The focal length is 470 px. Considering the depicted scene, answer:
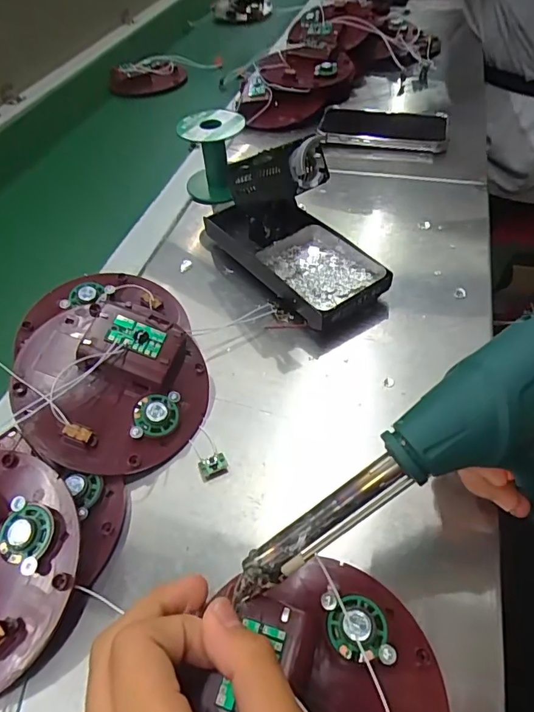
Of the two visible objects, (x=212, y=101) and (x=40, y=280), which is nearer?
(x=212, y=101)

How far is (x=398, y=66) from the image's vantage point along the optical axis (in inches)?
28.00

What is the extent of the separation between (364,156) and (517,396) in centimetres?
45.5

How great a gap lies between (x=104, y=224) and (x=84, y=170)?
147mm

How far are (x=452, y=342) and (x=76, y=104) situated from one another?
0.855 meters

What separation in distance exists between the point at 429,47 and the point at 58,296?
68.9 cm

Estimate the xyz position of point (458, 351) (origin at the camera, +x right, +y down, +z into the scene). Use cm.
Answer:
(14.1, -0.3, 34.6)

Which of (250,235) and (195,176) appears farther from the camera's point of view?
(195,176)

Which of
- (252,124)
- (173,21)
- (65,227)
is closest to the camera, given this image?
(252,124)

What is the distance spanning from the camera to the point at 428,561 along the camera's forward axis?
0.334 m

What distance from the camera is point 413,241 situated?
43.4 centimetres

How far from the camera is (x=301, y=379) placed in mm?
336

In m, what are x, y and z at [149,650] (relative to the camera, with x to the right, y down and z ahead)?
(-0.045, 0.112, 0.179)

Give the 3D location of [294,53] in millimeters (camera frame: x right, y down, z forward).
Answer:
(36, -402, 626)

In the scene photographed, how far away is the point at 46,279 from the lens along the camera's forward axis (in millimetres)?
1159

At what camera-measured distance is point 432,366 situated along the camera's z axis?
1.109ft

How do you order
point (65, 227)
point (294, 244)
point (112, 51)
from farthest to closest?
point (65, 227), point (112, 51), point (294, 244)

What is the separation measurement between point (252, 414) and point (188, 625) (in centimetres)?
14.5

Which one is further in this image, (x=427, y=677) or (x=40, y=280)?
(x=40, y=280)

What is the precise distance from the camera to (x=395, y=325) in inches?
14.30

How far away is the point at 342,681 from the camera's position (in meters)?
0.218

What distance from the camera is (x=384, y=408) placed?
32.1cm

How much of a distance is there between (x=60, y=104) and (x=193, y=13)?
30.9cm
